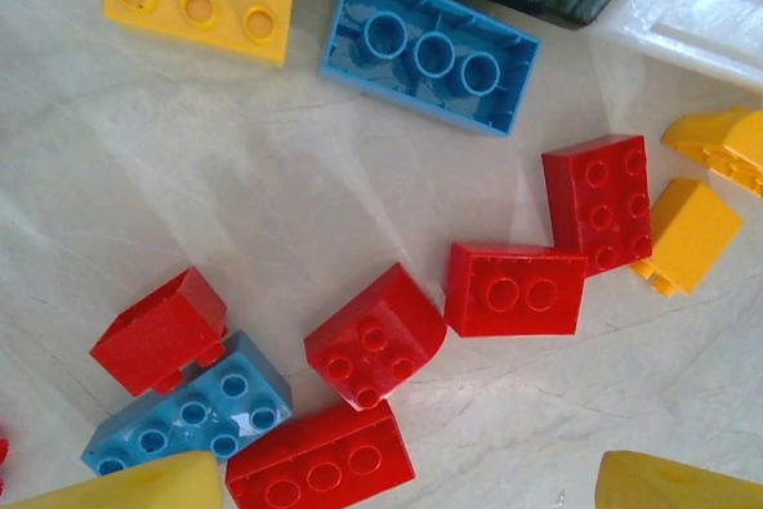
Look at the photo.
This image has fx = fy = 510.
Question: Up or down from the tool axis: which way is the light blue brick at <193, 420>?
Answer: down

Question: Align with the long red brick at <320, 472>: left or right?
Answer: left

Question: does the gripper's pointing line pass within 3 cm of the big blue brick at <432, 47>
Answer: no

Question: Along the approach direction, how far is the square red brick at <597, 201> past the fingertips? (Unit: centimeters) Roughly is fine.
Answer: 11

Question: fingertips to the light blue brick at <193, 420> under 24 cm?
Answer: yes

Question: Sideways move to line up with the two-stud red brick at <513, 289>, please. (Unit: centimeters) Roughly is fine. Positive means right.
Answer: 4

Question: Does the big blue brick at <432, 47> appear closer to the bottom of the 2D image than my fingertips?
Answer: no

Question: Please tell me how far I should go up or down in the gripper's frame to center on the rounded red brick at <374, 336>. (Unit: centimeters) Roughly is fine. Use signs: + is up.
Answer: -2

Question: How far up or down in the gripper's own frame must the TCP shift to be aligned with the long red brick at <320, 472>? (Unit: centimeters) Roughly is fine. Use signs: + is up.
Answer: -7

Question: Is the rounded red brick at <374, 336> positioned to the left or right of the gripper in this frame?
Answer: left

